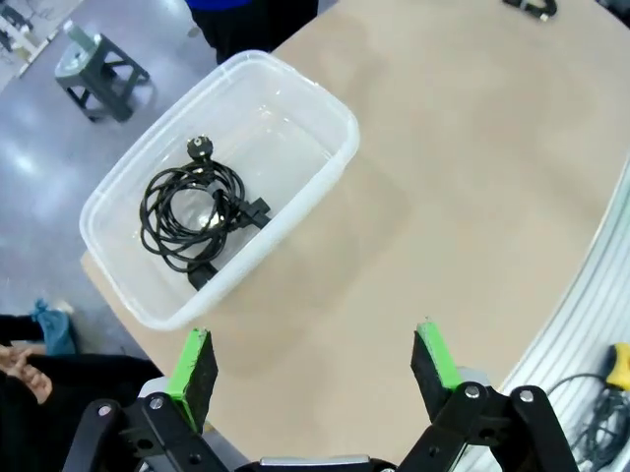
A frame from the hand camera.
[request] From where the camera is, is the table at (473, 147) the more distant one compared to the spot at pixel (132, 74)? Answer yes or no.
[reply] no
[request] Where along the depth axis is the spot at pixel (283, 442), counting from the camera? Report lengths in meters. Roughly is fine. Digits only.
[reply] 0.42
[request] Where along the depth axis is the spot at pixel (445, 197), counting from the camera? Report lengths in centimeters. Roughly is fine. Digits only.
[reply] 47
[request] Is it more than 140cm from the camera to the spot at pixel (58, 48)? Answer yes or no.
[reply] yes
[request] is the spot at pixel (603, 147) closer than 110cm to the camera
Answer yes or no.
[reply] yes
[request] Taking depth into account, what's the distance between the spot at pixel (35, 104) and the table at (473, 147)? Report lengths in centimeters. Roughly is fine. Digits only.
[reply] 267
